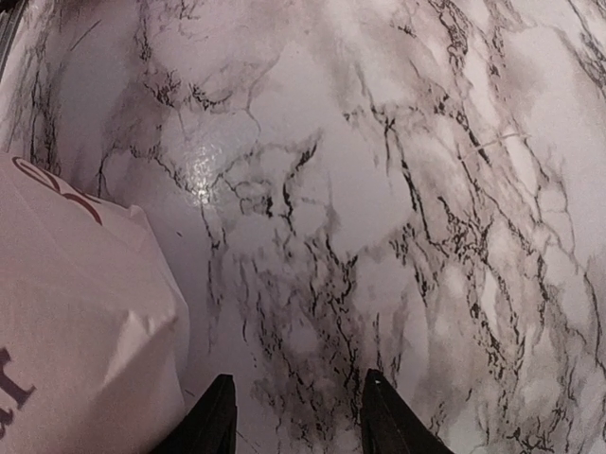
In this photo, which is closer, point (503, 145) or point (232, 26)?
point (503, 145)

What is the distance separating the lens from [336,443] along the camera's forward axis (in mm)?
99

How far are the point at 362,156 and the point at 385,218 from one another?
0.02 m

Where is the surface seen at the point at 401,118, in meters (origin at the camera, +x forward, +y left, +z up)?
(0.103, -0.036, 0.036)

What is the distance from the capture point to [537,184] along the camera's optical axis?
90 millimetres

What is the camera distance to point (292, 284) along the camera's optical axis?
0.351 feet

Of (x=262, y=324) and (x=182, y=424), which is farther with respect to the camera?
(x=262, y=324)

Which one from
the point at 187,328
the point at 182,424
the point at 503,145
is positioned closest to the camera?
the point at 182,424

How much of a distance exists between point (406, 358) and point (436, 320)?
0.052ft

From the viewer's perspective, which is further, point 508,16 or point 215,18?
point 215,18

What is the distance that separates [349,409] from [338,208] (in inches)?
2.71

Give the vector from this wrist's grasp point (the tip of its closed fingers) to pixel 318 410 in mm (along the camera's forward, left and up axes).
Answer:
(8, -7, -13)

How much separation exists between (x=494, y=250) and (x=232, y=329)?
94 millimetres

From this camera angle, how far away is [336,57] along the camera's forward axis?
11.0cm

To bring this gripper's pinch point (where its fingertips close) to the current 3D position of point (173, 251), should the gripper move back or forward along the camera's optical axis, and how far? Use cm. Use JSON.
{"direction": "forward", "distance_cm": 2.5}

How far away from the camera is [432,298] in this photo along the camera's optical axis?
0.10 m

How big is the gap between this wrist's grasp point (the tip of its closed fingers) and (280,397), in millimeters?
16

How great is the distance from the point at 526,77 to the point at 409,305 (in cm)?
9.6

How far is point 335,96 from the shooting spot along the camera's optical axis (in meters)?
0.11

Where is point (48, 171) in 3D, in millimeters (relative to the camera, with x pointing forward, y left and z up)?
(143, 136, 29)

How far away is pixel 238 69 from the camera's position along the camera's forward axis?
0.12 m

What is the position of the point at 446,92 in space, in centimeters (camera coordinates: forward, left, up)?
(10.0, -5.3, 4.6)

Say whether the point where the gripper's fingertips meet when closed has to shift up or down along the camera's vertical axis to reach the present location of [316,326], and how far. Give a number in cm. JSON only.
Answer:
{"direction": "up", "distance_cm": 1.8}

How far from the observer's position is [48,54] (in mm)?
158

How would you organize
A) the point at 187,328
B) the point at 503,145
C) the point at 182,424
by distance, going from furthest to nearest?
1. the point at 187,328
2. the point at 503,145
3. the point at 182,424

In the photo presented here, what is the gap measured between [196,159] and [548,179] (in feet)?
0.42

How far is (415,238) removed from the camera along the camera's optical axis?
99mm
